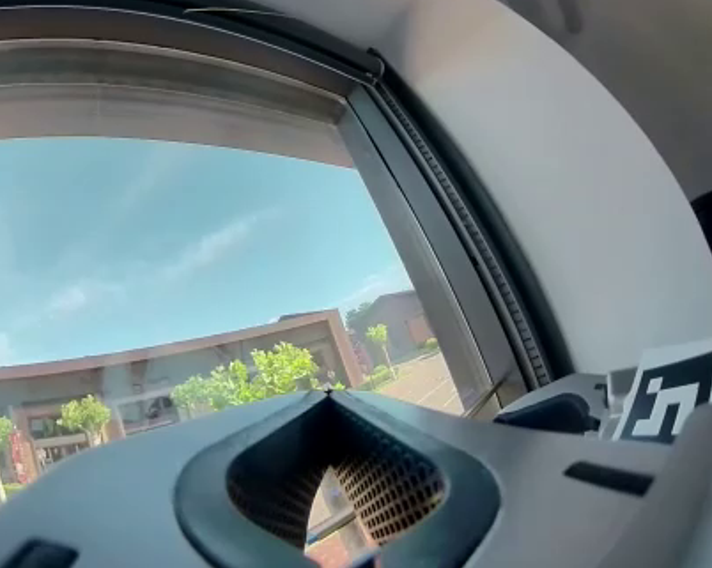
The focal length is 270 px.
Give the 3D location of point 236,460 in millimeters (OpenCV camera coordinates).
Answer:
(-30, 47, 58)

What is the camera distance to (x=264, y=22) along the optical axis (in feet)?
0.982

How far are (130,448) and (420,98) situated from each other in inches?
22.39

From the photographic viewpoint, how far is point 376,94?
0.449m

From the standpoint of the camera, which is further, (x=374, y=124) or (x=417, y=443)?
(x=374, y=124)

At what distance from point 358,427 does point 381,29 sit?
0.637 m

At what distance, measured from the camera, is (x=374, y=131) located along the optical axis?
449 mm

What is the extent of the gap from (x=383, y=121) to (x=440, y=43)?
0.182 m

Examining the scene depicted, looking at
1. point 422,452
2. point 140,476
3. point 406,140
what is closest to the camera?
point 140,476

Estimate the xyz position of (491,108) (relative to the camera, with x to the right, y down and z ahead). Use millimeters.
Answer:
(223, -274, 360)

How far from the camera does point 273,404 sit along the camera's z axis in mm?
88

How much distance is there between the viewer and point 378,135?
0.448 m

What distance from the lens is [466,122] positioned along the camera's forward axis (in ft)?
1.286

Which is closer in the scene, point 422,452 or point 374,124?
point 422,452

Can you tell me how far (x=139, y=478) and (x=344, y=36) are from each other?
0.623 m

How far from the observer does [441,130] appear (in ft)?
1.385

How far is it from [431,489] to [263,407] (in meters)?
0.058

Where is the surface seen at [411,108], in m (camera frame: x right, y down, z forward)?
(0.112, -0.327, 0.444)

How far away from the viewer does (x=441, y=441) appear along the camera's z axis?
0.069m

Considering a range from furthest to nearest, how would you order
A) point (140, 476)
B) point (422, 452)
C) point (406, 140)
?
1. point (406, 140)
2. point (422, 452)
3. point (140, 476)

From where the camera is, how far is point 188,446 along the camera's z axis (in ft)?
0.191
